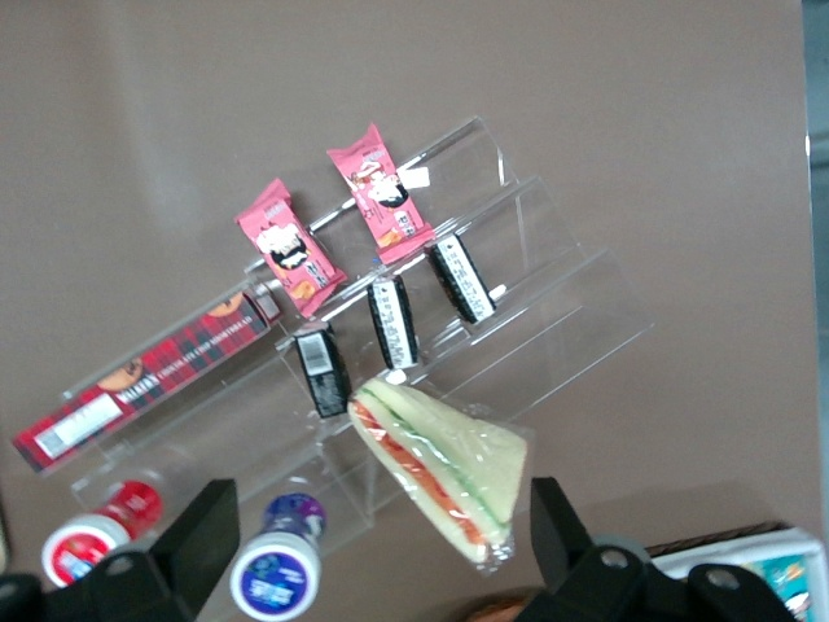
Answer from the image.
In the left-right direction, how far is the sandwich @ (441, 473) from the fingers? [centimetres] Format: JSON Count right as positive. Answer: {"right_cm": 2.3}
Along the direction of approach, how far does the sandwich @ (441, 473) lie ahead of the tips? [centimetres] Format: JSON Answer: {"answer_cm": 17.3}
